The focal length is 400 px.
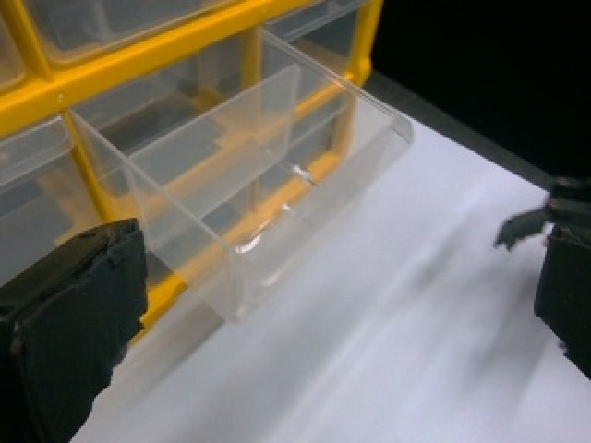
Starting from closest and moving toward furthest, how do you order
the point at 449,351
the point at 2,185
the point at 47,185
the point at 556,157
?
the point at 2,185 → the point at 47,185 → the point at 449,351 → the point at 556,157

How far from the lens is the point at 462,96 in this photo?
1326mm

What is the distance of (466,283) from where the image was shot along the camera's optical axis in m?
0.377

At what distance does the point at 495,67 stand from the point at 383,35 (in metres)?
0.411

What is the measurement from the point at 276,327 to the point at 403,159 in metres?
0.256

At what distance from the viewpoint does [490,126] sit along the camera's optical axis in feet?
4.316

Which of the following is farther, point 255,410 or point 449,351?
point 449,351

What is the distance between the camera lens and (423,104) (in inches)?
56.62

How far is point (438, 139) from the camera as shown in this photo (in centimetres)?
49.9

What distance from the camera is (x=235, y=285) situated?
6.77 inches

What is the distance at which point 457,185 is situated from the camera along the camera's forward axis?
453mm

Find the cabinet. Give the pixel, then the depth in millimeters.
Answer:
(24, 102), 158 millimeters

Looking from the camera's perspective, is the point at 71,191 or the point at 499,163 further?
the point at 499,163

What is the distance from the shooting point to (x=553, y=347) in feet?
1.137

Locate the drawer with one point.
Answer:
[252, 176]

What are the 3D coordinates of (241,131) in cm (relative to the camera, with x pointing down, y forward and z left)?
(-4.9, 22.1, 3.0)

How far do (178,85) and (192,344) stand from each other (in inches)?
7.76

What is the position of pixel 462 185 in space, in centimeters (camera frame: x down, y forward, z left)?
(-4.1, 45.4, -19.1)

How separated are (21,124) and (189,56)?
9.6cm
